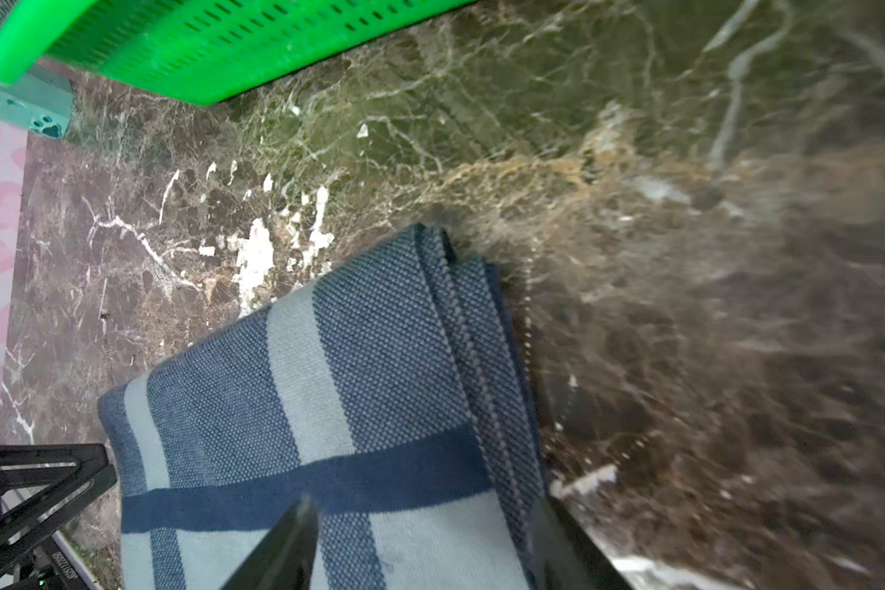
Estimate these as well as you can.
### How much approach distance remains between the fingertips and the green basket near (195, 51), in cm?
13.8 cm

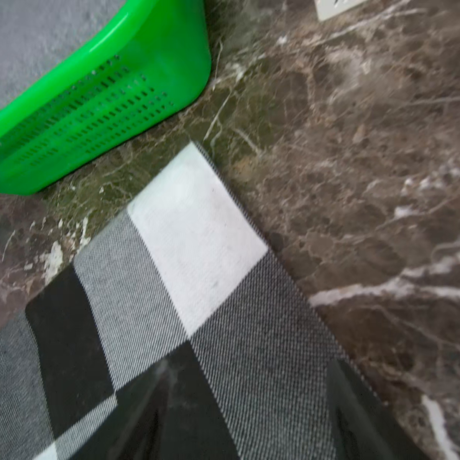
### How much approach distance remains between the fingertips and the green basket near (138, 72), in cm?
15.4 cm

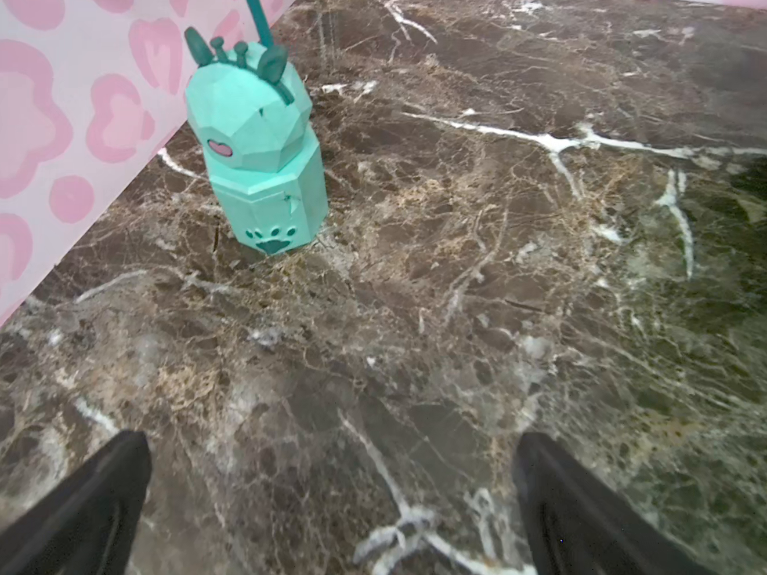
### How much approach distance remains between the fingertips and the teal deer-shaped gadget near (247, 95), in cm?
10.8 cm

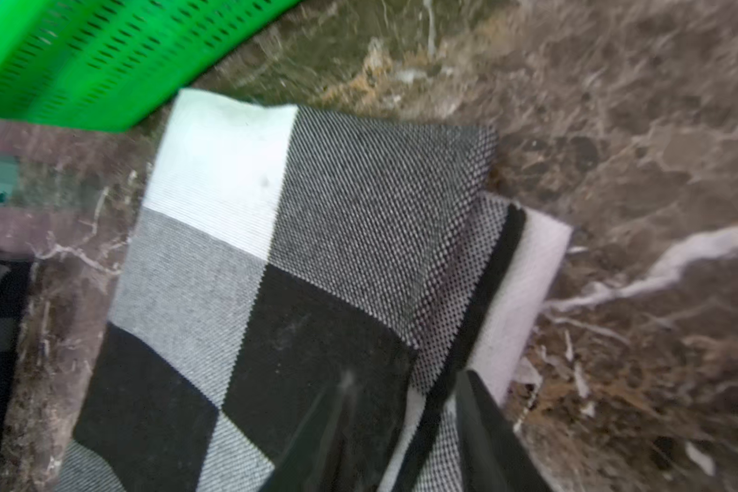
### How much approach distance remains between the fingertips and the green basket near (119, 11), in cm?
12.2 cm

